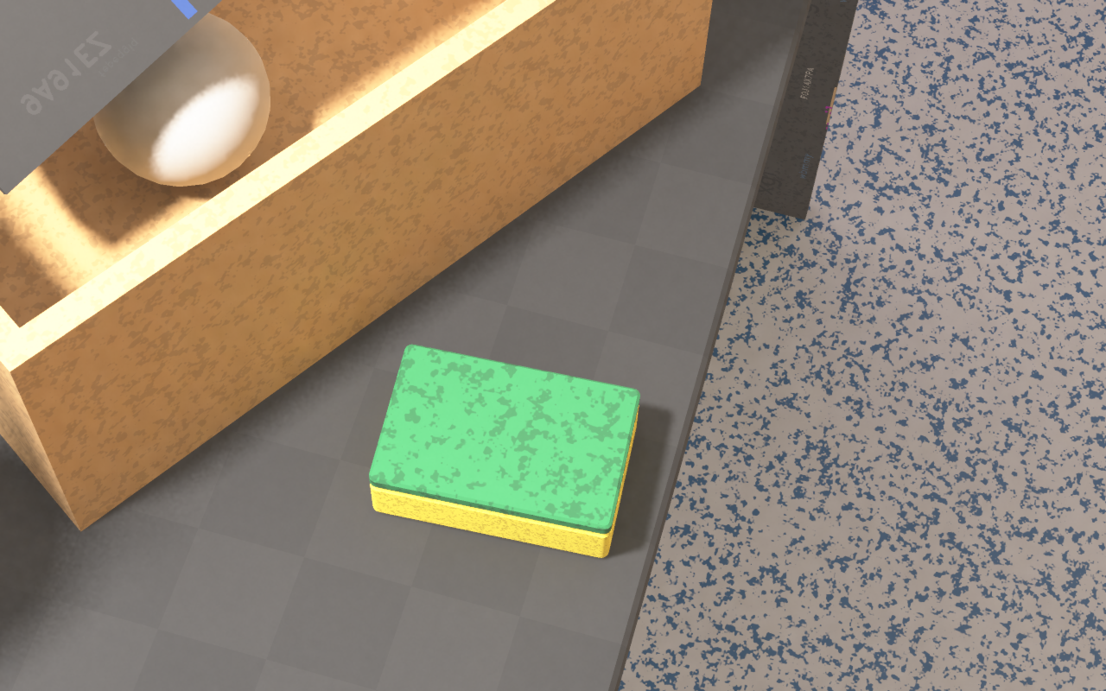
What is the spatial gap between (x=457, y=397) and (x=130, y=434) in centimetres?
11.4

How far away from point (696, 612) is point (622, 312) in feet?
3.081

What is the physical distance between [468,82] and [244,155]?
117mm

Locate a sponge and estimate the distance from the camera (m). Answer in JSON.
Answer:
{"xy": [505, 450], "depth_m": 0.717}

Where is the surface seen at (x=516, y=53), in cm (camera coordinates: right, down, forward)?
(-1.3, -10.0, 70.3)

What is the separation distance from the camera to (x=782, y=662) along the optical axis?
1.663 metres

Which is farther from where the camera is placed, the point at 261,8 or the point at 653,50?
the point at 261,8

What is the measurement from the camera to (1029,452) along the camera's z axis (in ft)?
5.773

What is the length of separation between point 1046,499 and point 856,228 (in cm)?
30.3

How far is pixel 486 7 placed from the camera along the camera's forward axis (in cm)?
84.1

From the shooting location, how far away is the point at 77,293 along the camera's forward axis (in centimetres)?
63.7

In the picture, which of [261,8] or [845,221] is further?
[845,221]

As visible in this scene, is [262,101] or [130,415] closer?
[130,415]

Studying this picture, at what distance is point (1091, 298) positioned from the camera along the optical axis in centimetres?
183.5

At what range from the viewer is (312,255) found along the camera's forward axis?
27.71 inches

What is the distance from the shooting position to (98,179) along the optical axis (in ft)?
2.614

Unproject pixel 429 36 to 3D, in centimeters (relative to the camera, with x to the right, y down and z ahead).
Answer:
(-5.0, -12.5, 83.3)

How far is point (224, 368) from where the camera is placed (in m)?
0.717
